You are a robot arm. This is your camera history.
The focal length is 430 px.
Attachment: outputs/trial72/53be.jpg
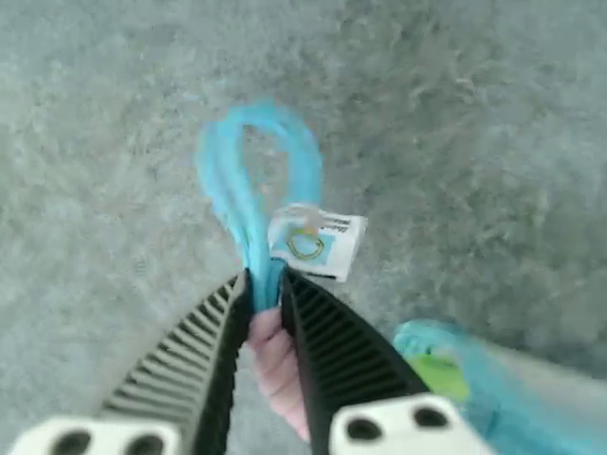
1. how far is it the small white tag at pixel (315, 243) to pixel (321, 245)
0.1 inches
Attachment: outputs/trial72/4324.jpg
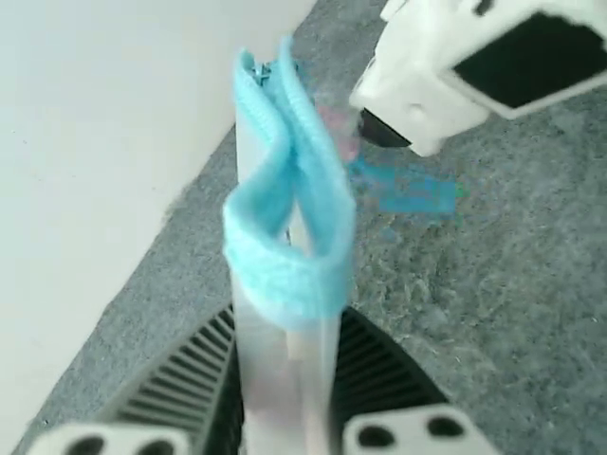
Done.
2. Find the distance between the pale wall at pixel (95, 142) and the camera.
19.3 inches
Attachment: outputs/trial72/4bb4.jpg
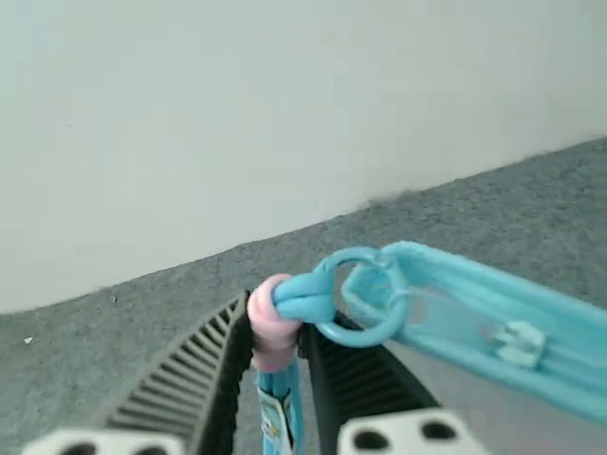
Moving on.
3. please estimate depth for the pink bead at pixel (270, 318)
4.3 inches
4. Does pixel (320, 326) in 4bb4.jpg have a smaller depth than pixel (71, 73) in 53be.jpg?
yep
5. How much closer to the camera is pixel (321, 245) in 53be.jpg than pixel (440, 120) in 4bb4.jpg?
10.5 inches
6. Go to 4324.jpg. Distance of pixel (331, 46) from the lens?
18.4 inches
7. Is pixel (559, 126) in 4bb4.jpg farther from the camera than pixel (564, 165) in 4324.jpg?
yep
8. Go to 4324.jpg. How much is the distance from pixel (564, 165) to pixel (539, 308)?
4.2 inches
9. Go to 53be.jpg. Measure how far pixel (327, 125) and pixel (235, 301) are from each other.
4.5 inches
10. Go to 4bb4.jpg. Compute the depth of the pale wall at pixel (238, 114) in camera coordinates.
14.9 inches
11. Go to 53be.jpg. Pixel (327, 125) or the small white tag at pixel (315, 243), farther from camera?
pixel (327, 125)
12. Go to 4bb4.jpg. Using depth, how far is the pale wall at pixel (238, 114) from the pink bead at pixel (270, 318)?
11.8 inches
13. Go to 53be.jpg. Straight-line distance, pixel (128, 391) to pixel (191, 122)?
5.8 inches
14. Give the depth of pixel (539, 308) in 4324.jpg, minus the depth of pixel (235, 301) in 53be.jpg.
7.0 inches
